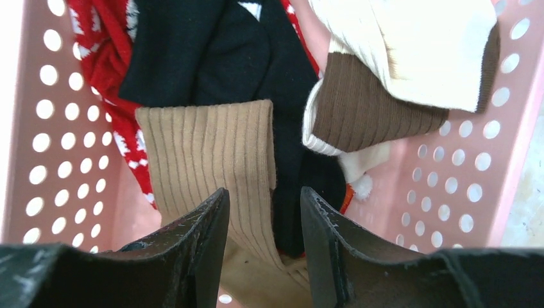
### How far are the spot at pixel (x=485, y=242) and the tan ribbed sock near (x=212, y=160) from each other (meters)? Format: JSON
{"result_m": 0.136}

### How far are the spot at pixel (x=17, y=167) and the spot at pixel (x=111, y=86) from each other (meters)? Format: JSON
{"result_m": 0.057}

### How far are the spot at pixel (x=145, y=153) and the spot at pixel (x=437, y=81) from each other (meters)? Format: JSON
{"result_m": 0.162}

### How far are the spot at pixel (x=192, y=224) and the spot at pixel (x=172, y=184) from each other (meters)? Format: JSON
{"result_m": 0.080}

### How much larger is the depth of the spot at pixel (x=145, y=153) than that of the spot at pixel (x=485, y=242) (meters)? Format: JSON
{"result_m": 0.045}

